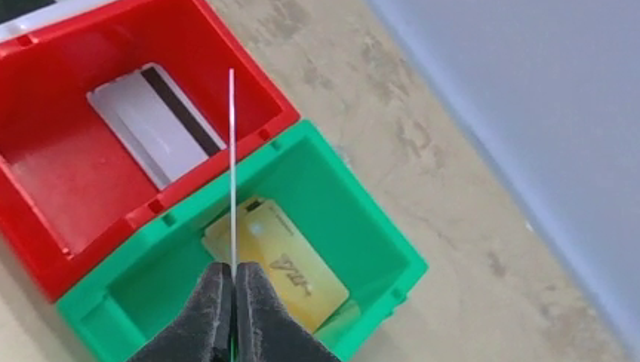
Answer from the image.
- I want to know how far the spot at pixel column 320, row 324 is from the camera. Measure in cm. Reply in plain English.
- In this image, the depth of the spot at pixel column 320, row 324 is roughly 41.8 centimeters.
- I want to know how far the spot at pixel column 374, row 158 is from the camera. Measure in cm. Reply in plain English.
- In this image, the depth of the spot at pixel column 374, row 158 is roughly 53.8 centimeters.
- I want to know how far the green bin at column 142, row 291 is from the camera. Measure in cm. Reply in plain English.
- In this image, the depth of the green bin at column 142, row 291 is roughly 37.4 centimeters.
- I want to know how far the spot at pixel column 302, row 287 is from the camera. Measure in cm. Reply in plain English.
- In this image, the depth of the spot at pixel column 302, row 287 is roughly 42.5 centimeters.
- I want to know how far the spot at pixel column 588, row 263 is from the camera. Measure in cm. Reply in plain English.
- In this image, the depth of the spot at pixel column 588, row 263 is roughly 61.5 centimeters.
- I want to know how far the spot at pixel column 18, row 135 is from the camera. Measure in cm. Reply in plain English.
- In this image, the depth of the spot at pixel column 18, row 135 is roughly 37.5 centimeters.
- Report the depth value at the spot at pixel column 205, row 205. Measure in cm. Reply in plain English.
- The distance from the camera to the spot at pixel column 205, row 205 is 33.6 centimeters.
